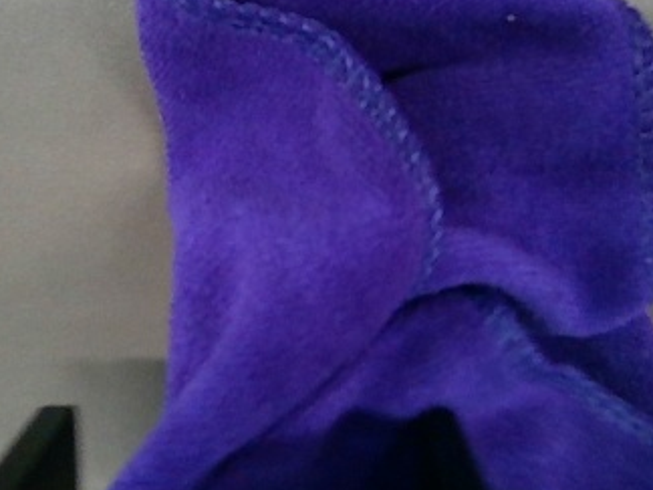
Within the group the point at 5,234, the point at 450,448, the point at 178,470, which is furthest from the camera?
the point at 5,234

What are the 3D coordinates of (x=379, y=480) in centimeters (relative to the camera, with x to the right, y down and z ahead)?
(0.9, 4.2, 14.5)

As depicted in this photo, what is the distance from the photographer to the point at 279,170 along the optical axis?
129 millimetres

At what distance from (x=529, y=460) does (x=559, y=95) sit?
0.233 ft

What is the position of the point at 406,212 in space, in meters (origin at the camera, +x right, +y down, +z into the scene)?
(0.013, -0.005, 0.125)

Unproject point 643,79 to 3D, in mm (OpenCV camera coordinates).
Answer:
(52, -27, 128)

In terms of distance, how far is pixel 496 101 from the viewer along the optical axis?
0.434 ft

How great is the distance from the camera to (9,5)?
0.481 feet

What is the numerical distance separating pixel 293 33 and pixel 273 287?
0.132 feet

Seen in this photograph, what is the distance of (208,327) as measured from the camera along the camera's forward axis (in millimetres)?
129

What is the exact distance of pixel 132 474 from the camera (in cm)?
11.8

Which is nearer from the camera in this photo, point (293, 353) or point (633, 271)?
point (293, 353)

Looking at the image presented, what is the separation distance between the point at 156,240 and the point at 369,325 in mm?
58

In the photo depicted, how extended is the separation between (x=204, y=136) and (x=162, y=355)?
63 mm

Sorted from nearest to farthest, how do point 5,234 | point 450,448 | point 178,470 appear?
point 178,470
point 450,448
point 5,234

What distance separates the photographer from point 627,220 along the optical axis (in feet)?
0.46

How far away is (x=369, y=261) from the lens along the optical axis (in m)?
0.12

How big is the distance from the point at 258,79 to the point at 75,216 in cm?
6.0

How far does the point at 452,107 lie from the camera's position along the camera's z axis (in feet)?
0.44

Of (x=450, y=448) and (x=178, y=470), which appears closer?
(x=178, y=470)

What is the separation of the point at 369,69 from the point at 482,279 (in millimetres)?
44

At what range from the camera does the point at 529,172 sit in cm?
13.6
